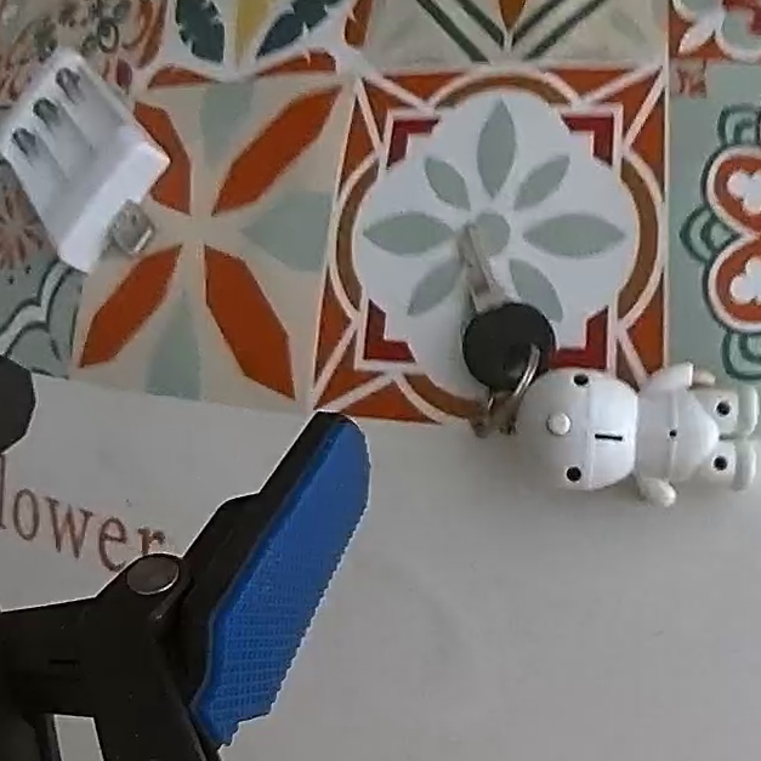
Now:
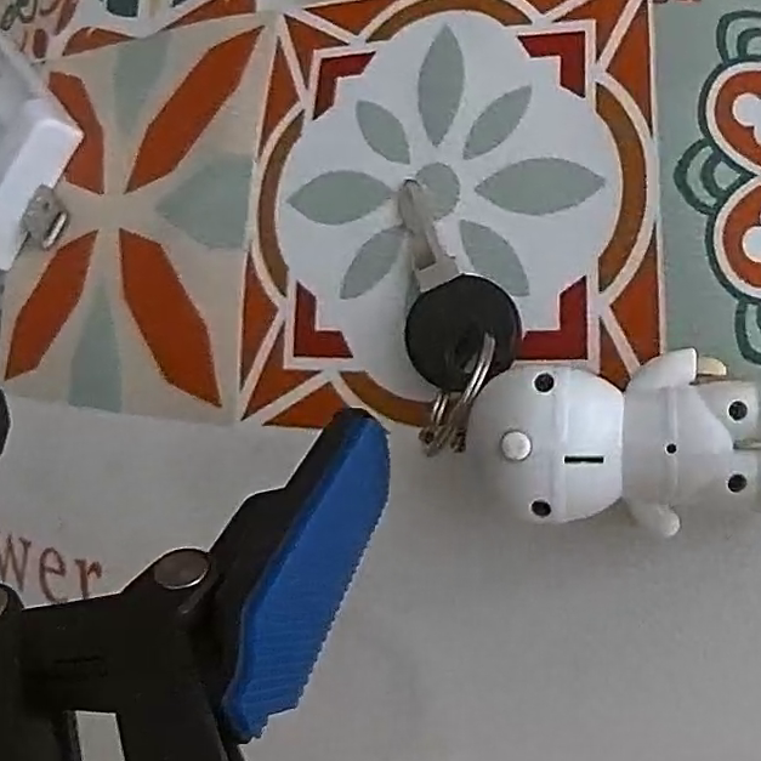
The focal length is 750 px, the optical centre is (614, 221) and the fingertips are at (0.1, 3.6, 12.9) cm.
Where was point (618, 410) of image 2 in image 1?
[633, 406]
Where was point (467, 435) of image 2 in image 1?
[517, 419]
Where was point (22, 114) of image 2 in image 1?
[116, 139]
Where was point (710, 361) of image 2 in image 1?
[703, 373]
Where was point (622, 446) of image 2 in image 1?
[636, 431]
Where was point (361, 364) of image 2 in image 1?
[422, 368]
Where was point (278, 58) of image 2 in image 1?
[356, 114]
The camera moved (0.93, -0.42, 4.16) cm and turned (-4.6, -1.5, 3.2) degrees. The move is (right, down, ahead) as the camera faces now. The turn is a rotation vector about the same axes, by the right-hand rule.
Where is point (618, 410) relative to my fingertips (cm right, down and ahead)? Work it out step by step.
Same point in image 1: (633, 406)
Lens distortion: small
Without the rotation = (633, 406) rotated by (4.6, 1.5, -3.2) degrees = (661, 342)
Parallax in y = 342 − 410 = -68 px
Pixels from centre = 342 − 221 = 121 px
Depth = (focal length × move down − pixels from centre × move ahead) ÷ parallax = (750 × (-0.42) − 121 × 4.16) ÷ (-68) = (-315 − 503.36) ÷ (-68) = -818.36 ÷ (-68) = 12.0 cm
Right of the camera = (x − centre x) × depth ÷ focal length = (618 − 614) × 12.0 ÷ 750 = 0.1 cm
Down from the camera = (y − centre y) × depth ÷ focal length = (410 − 221) × 12.0 ÷ 750 = 3.0 cm
Offset = (right, down, depth) − fingertips = (0.1, 3.0, 12.0) − (0.1, 3.6, 12.9) = (0.0, -0.6, -0.9) cm
Between the fingers? yes
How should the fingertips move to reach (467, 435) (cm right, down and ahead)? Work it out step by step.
Same point in image 1: (517, 419)
Lens distortion: small
Without the rotation = (517, 419) rotated by (4.6, 1.5, -3.2) degrees = (548, 360)
Parallax in x = 548 − 467 = 81 px
Pixels from centre = 548 − 614 = -66 px
Depth = (focal length × move right − pixels from centre × move ahead) ÷ parallax = (750 × 0.93 − (-66) × 4.16) ÷ 81 = (697.5 − (-274.56)) ÷ 81 = 972.06 ÷ 81 = 12.0 cm
Right of the camera ≈ -2.5 cm
Down from the camera ≈ 3.6 cm
Offset = (right, down, depth) − fingertips = (-2.5, 3.6, 12.0) − (0.1, 3.6, 12.9) = (-2.6, 0.0, -0.9) cm
Between the fingers? maybe
